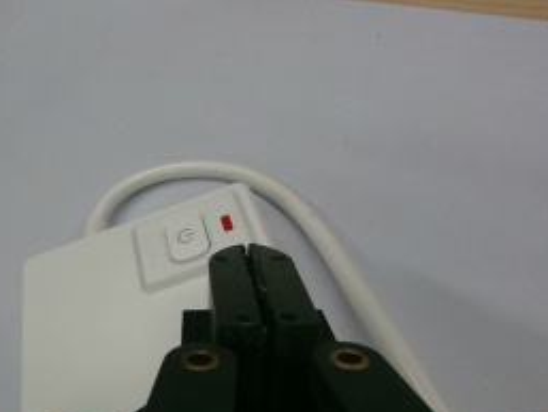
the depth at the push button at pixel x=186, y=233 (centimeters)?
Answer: Approx. 15 cm.
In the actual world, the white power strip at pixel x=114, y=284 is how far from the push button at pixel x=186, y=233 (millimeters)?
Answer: Approx. 28 mm.
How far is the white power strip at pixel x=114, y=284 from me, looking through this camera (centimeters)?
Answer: Approx. 15 cm.
